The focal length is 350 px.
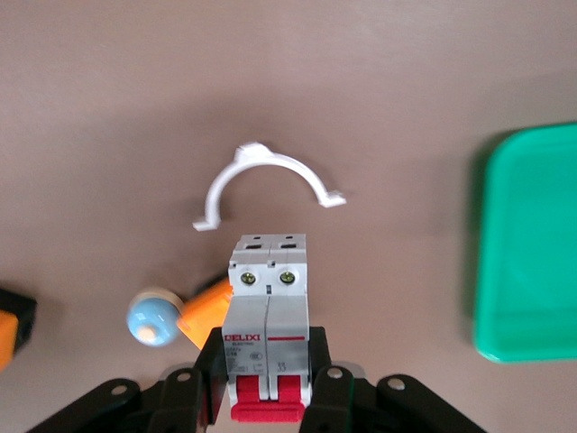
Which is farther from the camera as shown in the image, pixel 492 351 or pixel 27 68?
pixel 492 351

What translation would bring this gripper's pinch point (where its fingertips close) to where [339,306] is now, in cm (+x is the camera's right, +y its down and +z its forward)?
(6.8, 4.4, 24.5)

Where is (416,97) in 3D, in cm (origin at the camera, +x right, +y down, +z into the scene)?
(11.4, -10.9, 31.6)

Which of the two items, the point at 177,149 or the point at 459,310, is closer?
the point at 177,149

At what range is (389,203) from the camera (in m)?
0.36

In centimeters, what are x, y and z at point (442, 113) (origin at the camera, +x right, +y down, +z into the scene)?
(14.0, -9.7, 32.1)

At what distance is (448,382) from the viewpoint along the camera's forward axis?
17.64 inches

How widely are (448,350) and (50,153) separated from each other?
501 millimetres

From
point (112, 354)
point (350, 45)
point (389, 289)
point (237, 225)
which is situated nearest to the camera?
point (350, 45)

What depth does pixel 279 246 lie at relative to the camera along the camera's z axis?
178 millimetres

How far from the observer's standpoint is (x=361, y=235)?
0.37 metres

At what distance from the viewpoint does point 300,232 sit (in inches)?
14.68

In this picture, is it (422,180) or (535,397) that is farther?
(535,397)

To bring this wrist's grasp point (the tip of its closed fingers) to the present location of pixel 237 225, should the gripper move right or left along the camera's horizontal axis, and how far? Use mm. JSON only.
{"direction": "left", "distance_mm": 46}

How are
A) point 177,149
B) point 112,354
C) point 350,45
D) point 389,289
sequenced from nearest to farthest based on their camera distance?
point 350,45 → point 177,149 → point 389,289 → point 112,354

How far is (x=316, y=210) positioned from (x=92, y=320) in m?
0.31

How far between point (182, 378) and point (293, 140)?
0.26 m

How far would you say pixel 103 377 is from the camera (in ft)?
1.53

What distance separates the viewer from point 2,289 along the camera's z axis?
41.6cm

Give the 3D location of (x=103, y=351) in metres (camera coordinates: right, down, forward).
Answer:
(-0.244, 0.173, 0.450)

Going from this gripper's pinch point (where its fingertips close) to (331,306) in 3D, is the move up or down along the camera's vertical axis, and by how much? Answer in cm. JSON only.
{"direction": "down", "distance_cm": 4.4}

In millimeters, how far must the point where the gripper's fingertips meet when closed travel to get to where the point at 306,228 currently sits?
215

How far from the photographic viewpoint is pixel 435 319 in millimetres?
410

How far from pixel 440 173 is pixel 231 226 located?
220 millimetres

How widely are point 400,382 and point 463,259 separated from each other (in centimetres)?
31.2

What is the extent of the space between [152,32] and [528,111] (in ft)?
1.14

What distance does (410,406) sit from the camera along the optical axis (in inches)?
3.81
